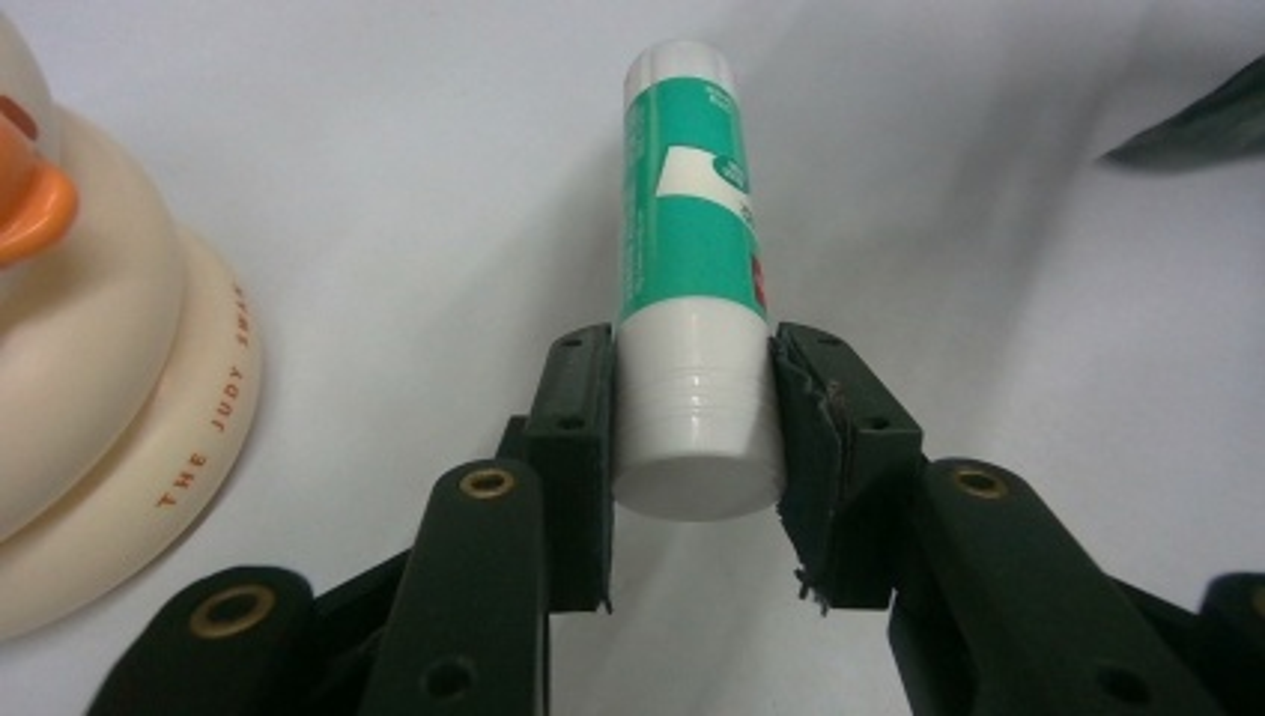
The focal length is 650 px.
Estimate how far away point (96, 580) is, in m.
0.126
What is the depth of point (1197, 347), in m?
0.175
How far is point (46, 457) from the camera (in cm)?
10.2
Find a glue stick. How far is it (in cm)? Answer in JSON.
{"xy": [696, 404], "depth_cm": 7.9}
